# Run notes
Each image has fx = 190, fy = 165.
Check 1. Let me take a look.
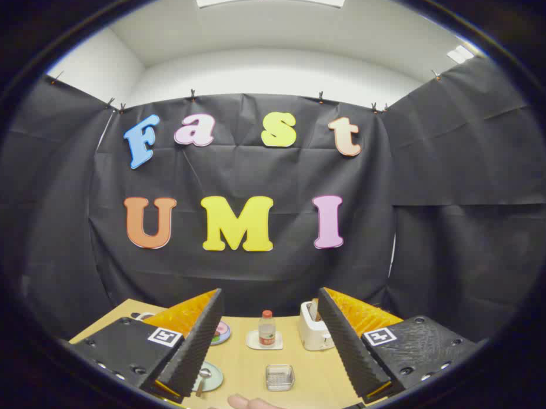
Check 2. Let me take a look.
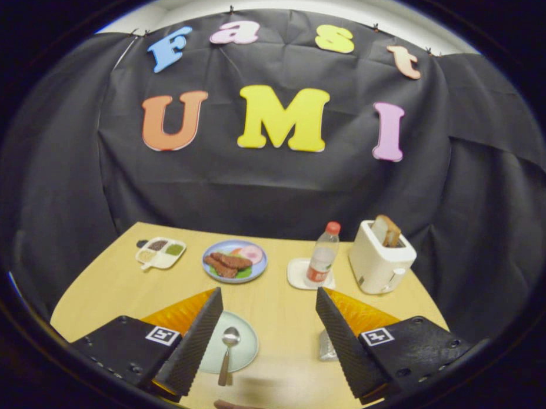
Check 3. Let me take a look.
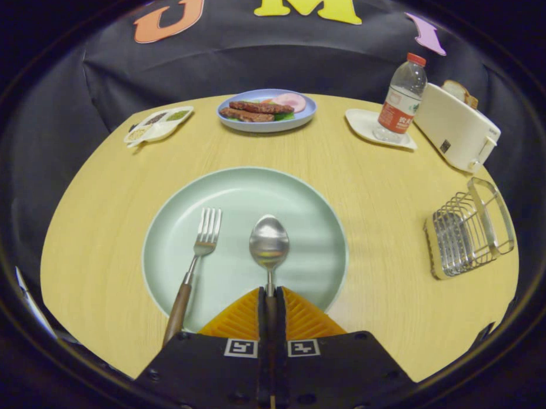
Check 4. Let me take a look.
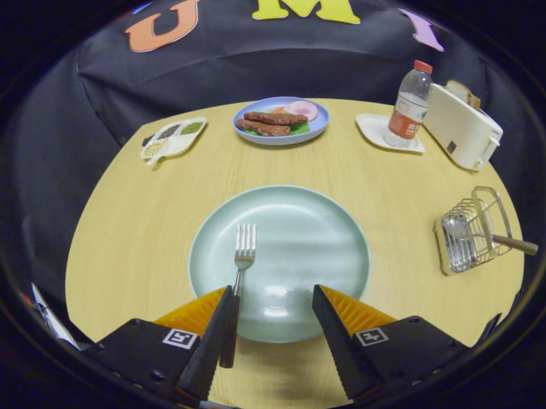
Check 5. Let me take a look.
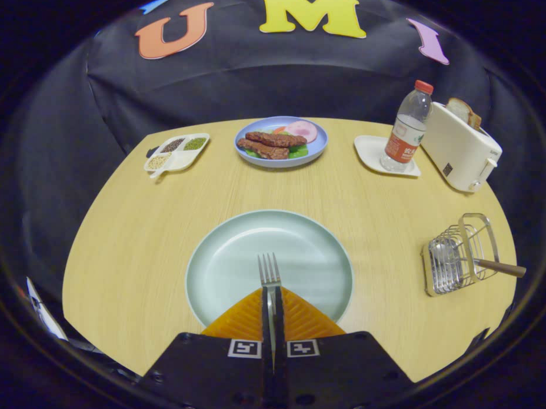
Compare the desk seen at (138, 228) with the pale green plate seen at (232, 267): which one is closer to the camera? pale green plate
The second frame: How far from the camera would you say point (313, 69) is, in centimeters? 57.1
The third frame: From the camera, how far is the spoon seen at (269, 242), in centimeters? 17.6
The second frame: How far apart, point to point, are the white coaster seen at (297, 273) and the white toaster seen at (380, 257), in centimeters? 25.4
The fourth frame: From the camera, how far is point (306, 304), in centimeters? 17.4
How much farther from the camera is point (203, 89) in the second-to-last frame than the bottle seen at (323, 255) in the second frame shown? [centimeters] 10.3
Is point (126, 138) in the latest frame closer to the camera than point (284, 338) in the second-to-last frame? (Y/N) N.
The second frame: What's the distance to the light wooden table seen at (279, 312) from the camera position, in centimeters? 39.2
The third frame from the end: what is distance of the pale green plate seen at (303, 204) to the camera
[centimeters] 20.7
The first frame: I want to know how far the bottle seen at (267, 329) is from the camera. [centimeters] 47.4
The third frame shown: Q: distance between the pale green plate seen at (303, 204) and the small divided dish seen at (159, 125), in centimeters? 39.7
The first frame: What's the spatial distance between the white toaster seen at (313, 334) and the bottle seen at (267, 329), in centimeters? 15.0
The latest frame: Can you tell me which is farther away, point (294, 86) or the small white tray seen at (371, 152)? point (294, 86)
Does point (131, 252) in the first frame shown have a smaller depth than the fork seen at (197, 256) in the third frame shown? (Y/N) N.
